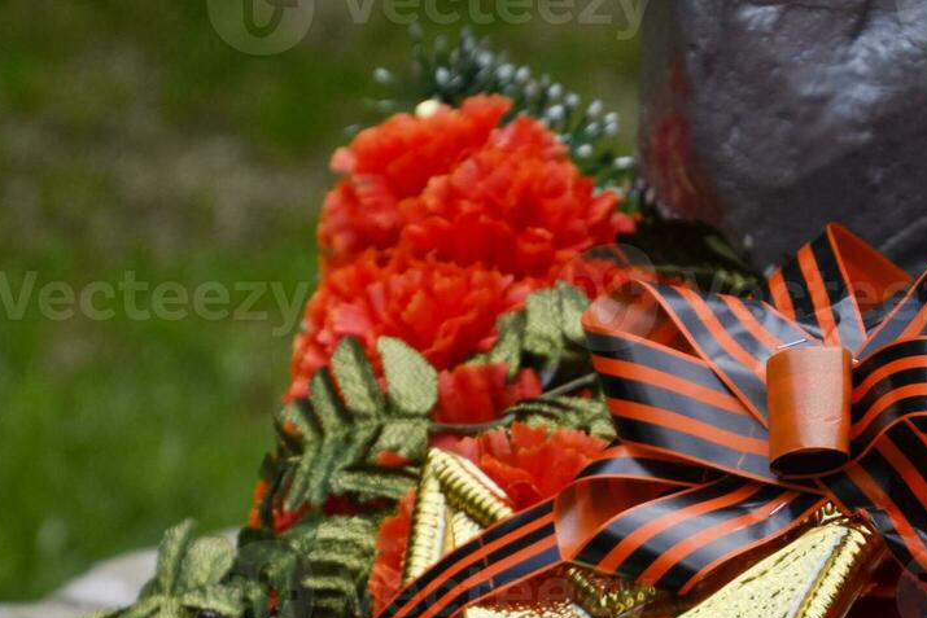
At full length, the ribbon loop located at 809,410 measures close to 3.1 cm.
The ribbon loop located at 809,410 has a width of 1.9 cm.
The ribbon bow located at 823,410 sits 62.0 cm from the camera.
